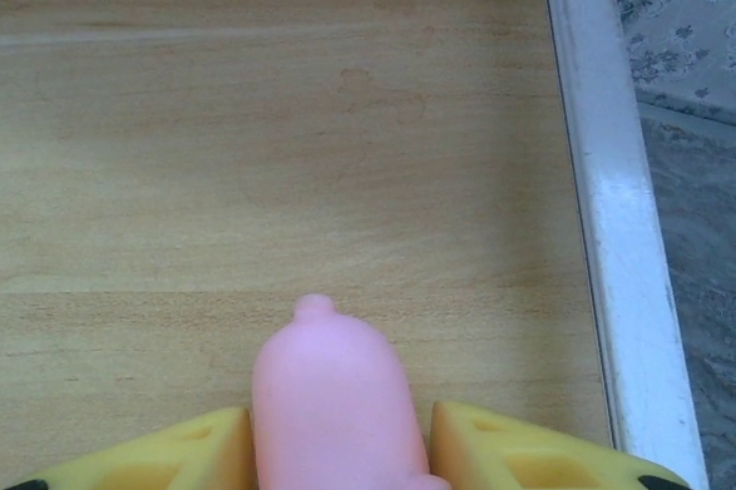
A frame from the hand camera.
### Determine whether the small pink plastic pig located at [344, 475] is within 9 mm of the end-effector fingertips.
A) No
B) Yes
A)

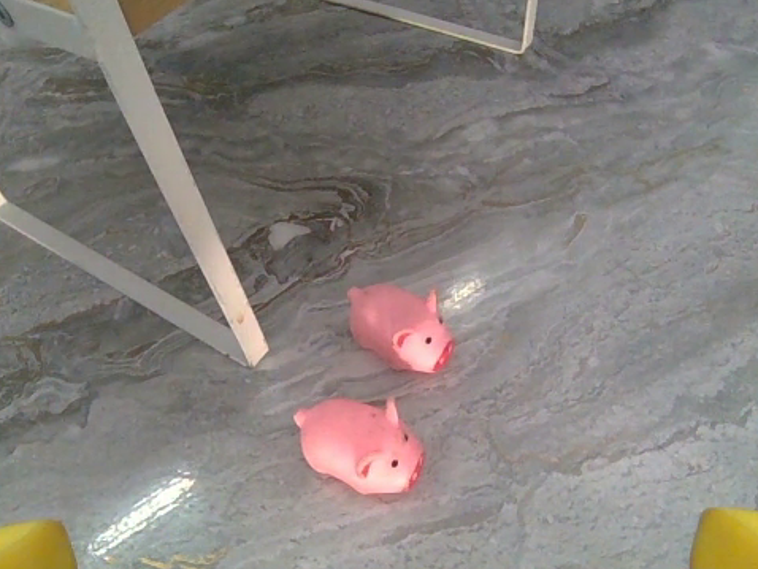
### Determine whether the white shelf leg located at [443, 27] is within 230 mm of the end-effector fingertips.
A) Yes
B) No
B)

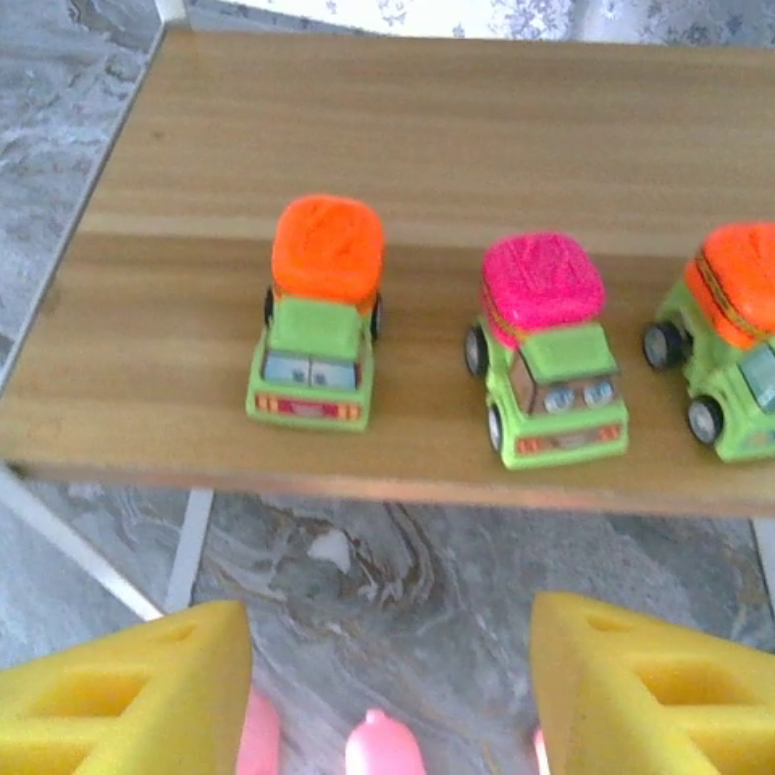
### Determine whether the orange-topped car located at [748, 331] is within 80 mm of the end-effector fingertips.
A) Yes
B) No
B)

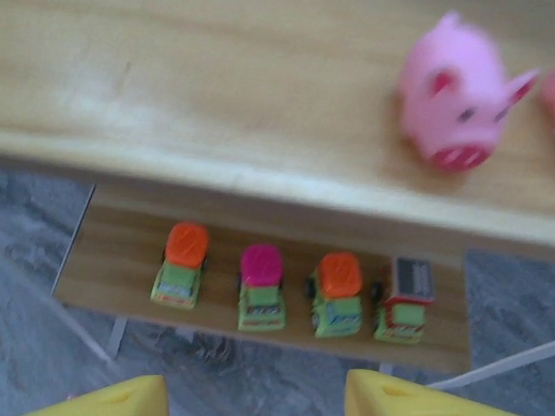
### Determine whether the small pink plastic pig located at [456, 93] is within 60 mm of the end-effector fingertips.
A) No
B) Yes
A)

